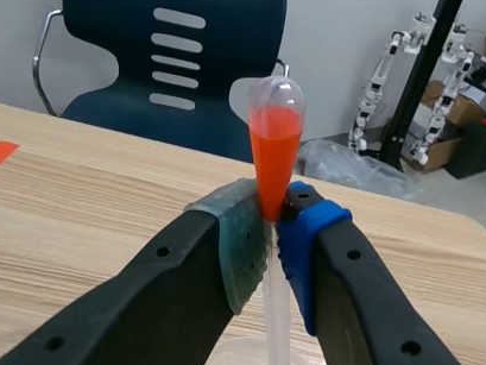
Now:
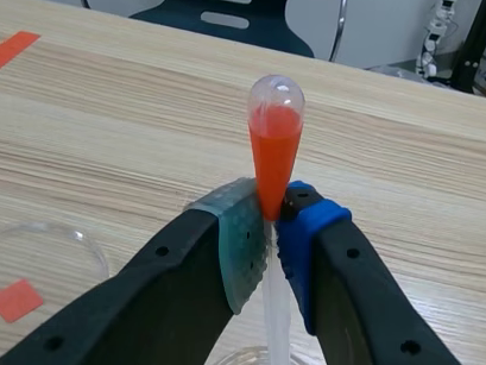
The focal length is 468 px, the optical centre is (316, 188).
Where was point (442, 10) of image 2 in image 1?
[371, 91]
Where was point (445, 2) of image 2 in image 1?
[373, 85]
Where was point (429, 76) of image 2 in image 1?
[360, 150]
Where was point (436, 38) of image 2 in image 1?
[366, 115]
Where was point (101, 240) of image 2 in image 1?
hidden
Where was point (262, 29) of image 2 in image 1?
[207, 111]
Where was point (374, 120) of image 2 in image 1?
hidden
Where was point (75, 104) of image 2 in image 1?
[55, 213]
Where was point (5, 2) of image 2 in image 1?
out of view
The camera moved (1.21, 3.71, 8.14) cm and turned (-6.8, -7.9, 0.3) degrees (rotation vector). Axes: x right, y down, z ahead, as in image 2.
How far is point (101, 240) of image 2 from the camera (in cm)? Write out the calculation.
Same point in image 1: hidden, so can't triangulate
Depth ≈ 27.2 cm
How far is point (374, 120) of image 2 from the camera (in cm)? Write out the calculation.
Same point in image 1: hidden, so can't triangulate
Depth ≈ 39.5 cm
